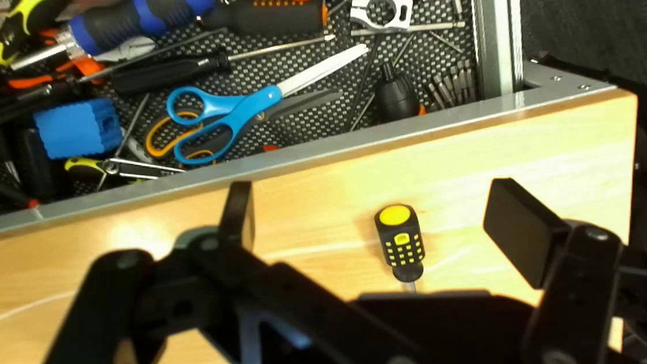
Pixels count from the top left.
In the real scene, the spot at pixel [126, 205] and the spot at pixel [278, 301] are separated by 33.9 centimetres, point to point.
Of the two, the spot at pixel [278, 301] and the spot at pixel [420, 63], the farther is the spot at pixel [420, 63].
Of the spot at pixel [126, 205] and the spot at pixel [298, 113], the more remote from the camera is the spot at pixel [298, 113].
The Euclidean distance from the spot at pixel [40, 120] to the blue block located at [79, 127] measures 3.8 centimetres.
Along the camera's viewing axis, the blue block located at [79, 127] is 41.2 centimetres out.
From the viewpoint of this photo, the spot at pixel [64, 208] is 41.0 centimetres away.
